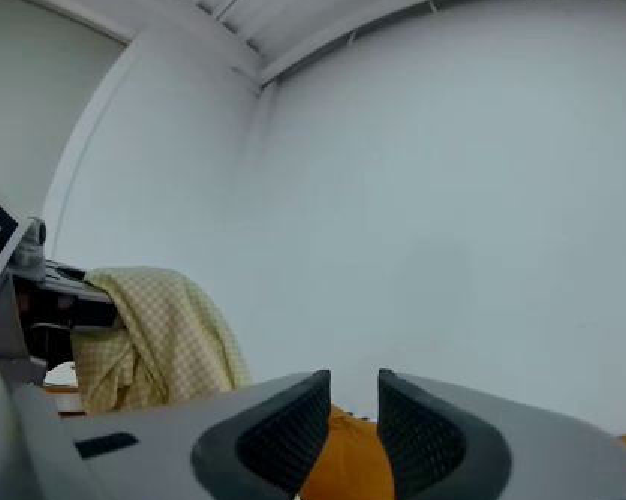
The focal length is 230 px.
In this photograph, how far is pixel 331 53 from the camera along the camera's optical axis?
124.4 cm

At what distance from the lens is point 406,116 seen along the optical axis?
30.69 inches

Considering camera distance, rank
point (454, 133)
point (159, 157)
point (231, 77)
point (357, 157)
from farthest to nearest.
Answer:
point (231, 77), point (159, 157), point (357, 157), point (454, 133)

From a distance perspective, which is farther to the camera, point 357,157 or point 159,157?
point 159,157

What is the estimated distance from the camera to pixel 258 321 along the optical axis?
1.072 m

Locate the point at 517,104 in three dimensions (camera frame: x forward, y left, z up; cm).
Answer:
(49.8, -66.9, 51.9)

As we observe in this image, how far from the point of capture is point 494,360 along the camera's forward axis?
0.438 m

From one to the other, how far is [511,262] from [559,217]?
195mm

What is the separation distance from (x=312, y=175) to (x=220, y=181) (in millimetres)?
645

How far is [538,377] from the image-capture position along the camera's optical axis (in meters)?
0.349

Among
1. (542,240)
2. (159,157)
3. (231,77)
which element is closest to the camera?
(542,240)

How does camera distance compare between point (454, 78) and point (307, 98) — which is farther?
point (307, 98)

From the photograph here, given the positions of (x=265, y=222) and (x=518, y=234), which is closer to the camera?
(x=518, y=234)

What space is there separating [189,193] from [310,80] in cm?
102.2

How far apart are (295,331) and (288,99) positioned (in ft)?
4.693

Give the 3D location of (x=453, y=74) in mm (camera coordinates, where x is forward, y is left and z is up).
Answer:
(676, -537, 739)

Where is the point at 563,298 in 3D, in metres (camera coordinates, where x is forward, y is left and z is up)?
(0.352, -0.627, -0.125)

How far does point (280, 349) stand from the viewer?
0.943 meters

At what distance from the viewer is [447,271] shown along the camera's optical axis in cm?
57.9

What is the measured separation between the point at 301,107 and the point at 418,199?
100.0cm

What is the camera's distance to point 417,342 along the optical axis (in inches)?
23.29

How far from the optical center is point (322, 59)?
128.6cm

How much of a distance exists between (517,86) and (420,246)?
28.22 inches
